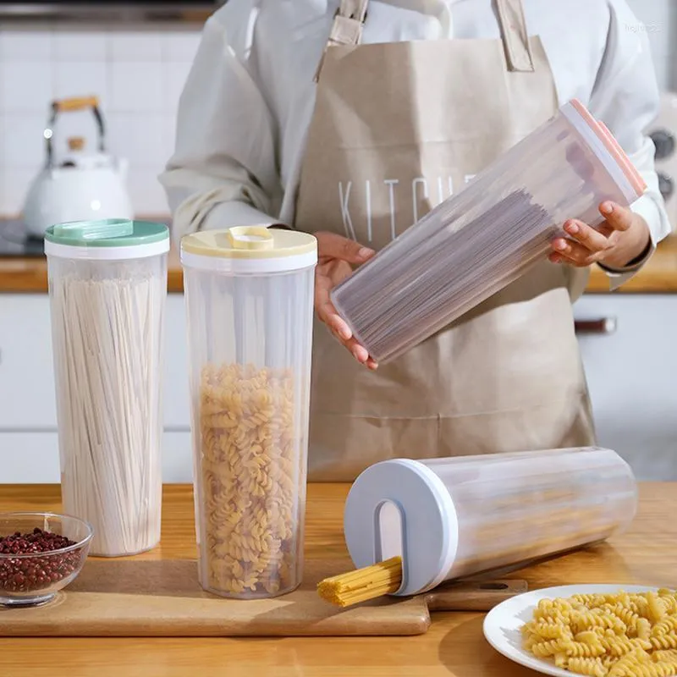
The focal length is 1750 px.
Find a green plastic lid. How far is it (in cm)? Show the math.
Position in the image: (107, 233)
Endpoints: (45, 234), (168, 232)
Apparent size = sqrt((168 - 45)**2 + (234 - 232)**2) = 123 px
Real size ~ 10.3 cm
Depth = focal length * real size / apparent size = 1750 * 10.3 / 123 = 146.5 cm
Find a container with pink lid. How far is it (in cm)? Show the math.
Position in the image: (487, 232)
Endpoints: (355, 331), (613, 138)
Apparent size = sqrt((613 - 355)**2 + (331 - 138)**2) = 322 px
Real size ~ 29.0 cm
Depth = focal length * real size / apparent size = 1750 * 29.0 / 322 = 157.6 cm
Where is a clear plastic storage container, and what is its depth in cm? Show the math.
Position in the image: (250, 404)
Endpoints: (250, 227), (250, 597)
Apparent size = 597 - 227 = 370 px
Real size ~ 29.6 cm
Depth = focal length * real size / apparent size = 1750 * 29.6 / 370 = 140.0 cm
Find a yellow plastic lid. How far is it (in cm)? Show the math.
Position in the image: (249, 250)
Endpoints: (181, 250), (316, 250)
Apparent size = 316 - 181 = 135 px
Real size ~ 10.7 cm
Depth = focal length * real size / apparent size = 1750 * 10.7 / 135 = 138.7 cm
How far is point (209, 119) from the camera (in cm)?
190.7
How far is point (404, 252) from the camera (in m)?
1.599
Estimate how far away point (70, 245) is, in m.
1.443
